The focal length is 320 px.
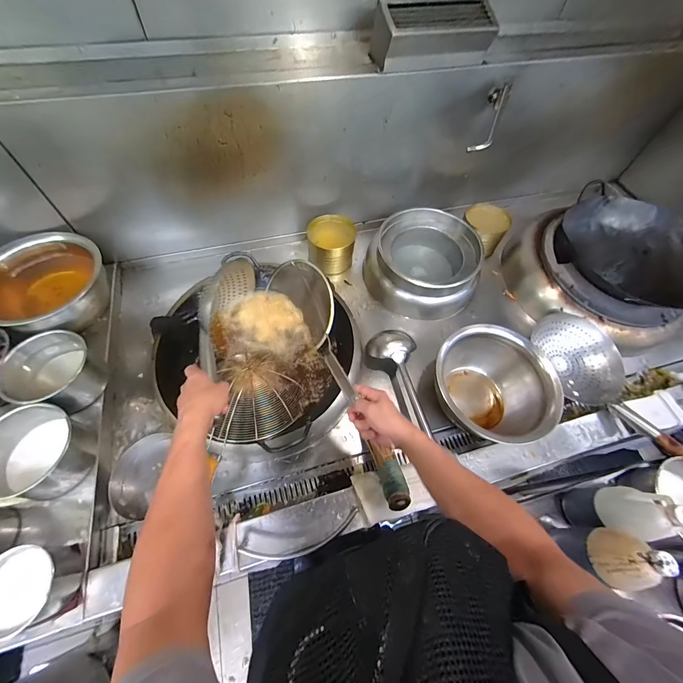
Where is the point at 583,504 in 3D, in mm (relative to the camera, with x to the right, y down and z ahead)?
(520, 349, 699)

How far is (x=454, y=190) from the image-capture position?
1.202m

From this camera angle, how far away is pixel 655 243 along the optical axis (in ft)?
3.373

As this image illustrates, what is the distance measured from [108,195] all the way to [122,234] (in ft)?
0.450

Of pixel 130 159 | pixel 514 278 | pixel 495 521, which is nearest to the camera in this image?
pixel 495 521

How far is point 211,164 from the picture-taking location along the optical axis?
83.7cm

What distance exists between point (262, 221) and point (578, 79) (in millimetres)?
1214

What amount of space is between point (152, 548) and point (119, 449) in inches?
22.70

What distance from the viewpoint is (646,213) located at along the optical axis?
3.606 ft

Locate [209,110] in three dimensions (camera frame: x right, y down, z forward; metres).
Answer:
(-0.310, -0.543, 0.720)

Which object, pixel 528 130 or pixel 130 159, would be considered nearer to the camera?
pixel 130 159

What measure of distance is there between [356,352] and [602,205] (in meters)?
0.971

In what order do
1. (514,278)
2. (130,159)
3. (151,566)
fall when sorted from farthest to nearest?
(514,278), (130,159), (151,566)

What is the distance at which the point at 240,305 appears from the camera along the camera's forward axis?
82.8 cm

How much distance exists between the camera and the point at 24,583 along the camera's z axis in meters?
0.536

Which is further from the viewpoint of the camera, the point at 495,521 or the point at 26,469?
the point at 26,469

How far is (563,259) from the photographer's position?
3.285ft

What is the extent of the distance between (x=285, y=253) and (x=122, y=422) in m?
0.724

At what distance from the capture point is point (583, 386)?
87.6 centimetres

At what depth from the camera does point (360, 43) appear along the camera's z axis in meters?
0.813

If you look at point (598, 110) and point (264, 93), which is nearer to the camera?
point (264, 93)

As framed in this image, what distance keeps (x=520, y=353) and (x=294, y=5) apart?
1.024m

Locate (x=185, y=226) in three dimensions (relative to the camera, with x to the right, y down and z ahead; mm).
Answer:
(-527, -390, 1043)
